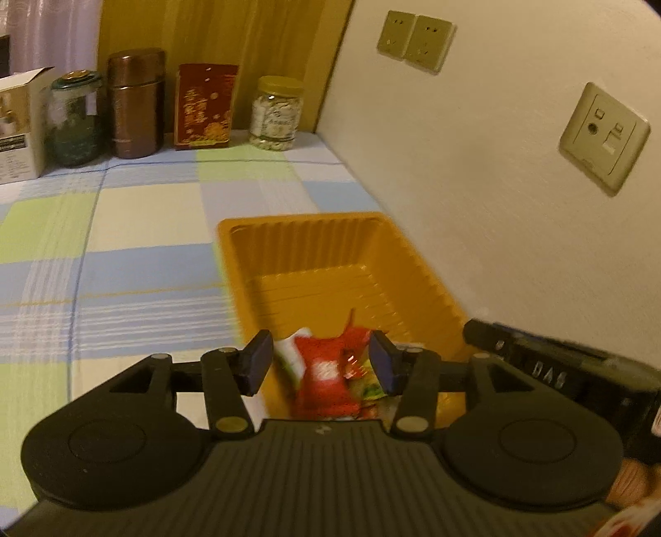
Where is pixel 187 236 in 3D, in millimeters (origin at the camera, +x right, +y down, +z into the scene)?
(-170, -31, 366)

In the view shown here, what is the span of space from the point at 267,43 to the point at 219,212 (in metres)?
0.385

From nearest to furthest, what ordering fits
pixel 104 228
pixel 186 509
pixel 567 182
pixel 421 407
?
pixel 186 509 → pixel 421 407 → pixel 567 182 → pixel 104 228

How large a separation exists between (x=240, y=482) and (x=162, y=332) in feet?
0.869

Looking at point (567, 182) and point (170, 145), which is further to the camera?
point (170, 145)

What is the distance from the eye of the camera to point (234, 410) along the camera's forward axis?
6.6 cm

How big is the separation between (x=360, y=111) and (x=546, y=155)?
1.253 ft

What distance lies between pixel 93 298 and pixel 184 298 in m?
0.108

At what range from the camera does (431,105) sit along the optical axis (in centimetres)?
39.3

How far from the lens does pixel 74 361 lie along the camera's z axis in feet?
0.688

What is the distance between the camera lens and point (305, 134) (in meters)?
0.688

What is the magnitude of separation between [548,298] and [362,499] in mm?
342

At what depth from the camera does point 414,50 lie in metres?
0.387

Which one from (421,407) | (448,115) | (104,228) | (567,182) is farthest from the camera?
(448,115)

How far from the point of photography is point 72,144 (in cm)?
37.5

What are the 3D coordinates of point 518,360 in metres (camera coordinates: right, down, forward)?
(0.104, 0.053, 0.133)

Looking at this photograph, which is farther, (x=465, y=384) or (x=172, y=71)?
(x=172, y=71)

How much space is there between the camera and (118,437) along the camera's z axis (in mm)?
47

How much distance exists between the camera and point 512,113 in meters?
0.283

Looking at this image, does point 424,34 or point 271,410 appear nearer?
point 271,410

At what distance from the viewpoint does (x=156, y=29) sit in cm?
38.8

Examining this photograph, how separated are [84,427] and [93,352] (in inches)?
9.70

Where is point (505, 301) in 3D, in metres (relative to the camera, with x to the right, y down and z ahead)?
(0.228, 0.050, 0.330)
